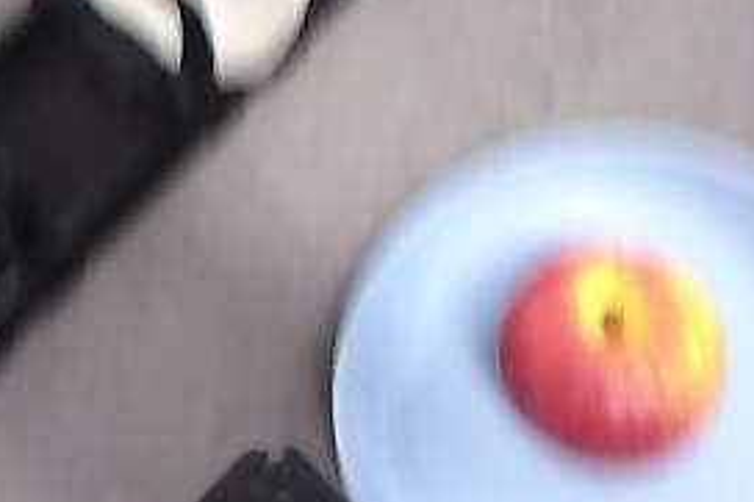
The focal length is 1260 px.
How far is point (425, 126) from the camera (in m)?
0.542
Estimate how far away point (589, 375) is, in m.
0.454
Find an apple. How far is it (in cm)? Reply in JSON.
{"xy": [611, 331], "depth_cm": 45.8}
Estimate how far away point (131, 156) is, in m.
0.549
